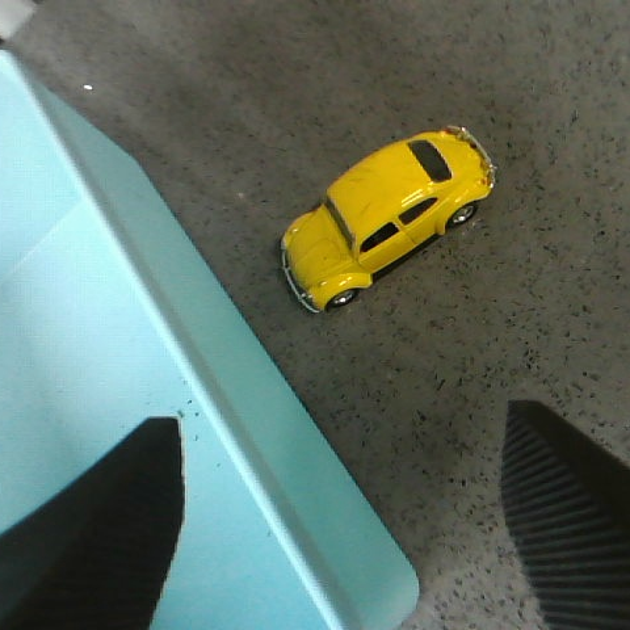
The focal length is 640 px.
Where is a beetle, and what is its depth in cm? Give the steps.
Location: (386, 217)
Edges: (286, 278), (480, 145)
Size in the image = sqrt((480 - 286)^2 + (278 - 145)^2) = 235 px
Real size: about 11.2 cm
Distance = focal length * real size / size in the image = 640 * 11.2 / 235 = 30.5 cm
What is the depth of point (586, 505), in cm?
8.3
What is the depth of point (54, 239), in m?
0.406
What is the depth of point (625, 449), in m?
0.256
